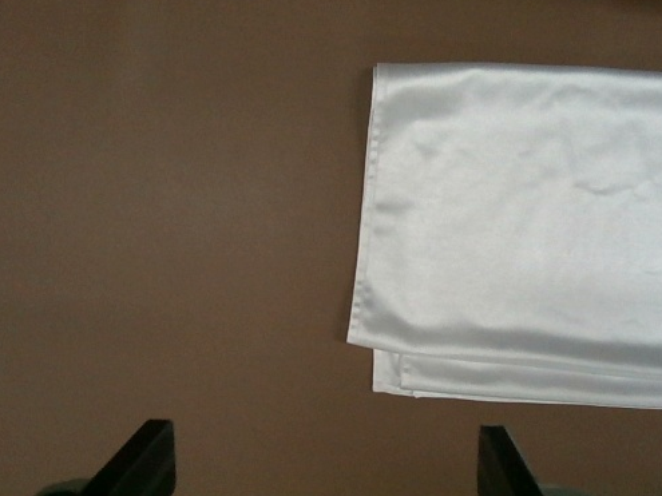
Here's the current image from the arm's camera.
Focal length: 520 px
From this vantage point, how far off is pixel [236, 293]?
About 58.7 cm
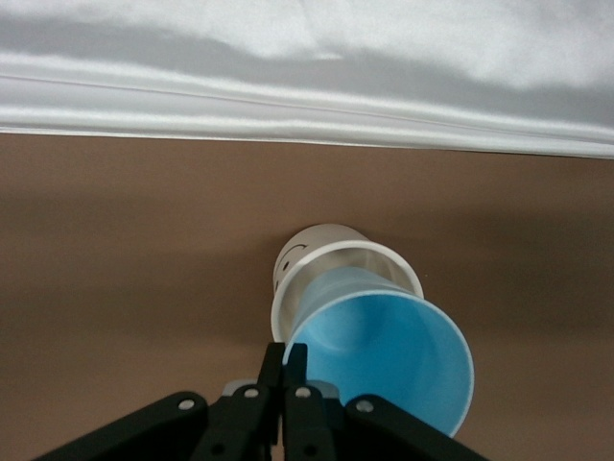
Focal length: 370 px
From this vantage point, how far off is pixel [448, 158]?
About 29.7 cm
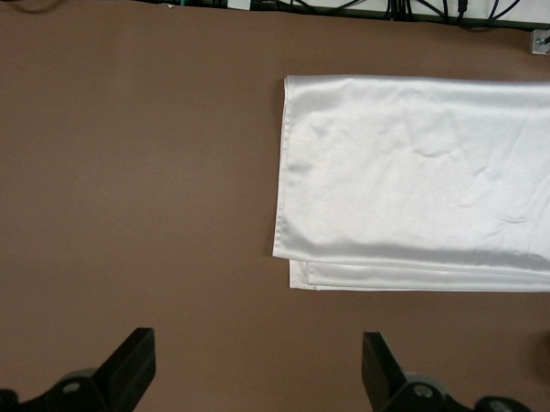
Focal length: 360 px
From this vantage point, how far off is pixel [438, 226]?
About 59.6 cm
